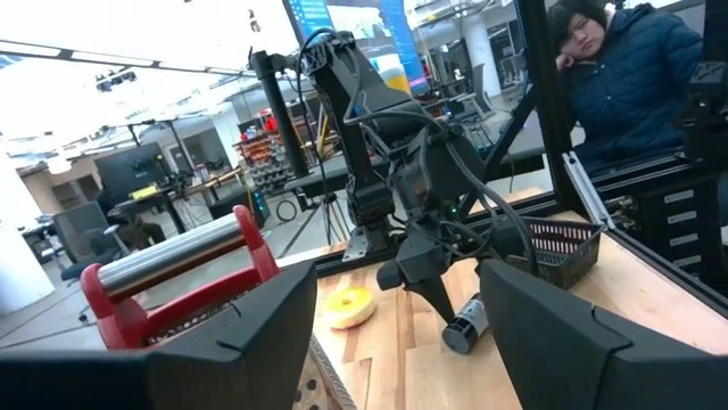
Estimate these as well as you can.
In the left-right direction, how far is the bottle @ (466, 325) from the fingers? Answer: 4.1 in to the right
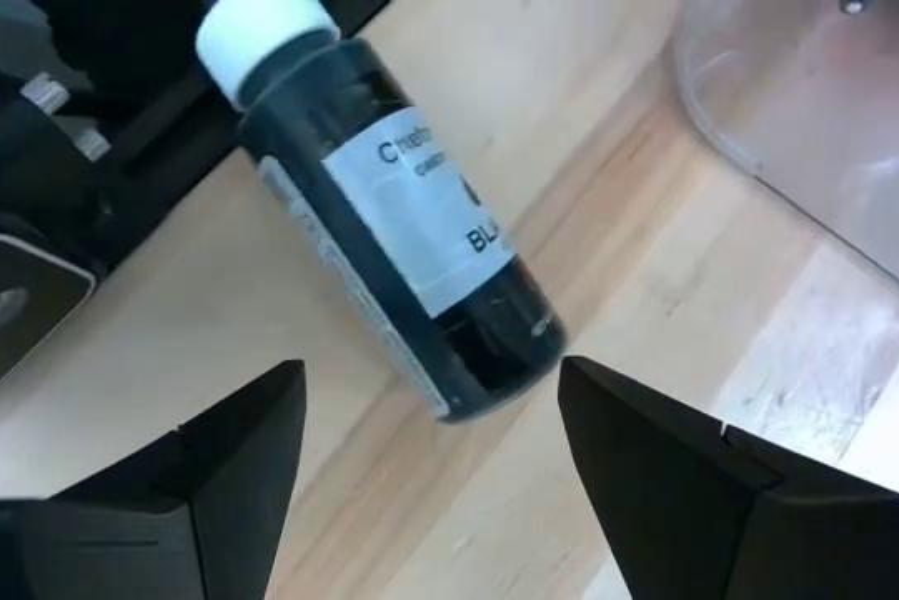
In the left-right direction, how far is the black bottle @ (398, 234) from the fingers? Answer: 0.4 in to the left
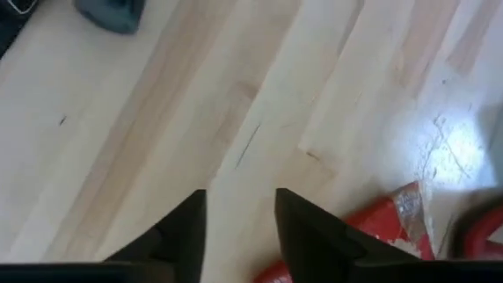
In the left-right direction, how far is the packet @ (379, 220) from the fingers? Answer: 4.3 in to the right
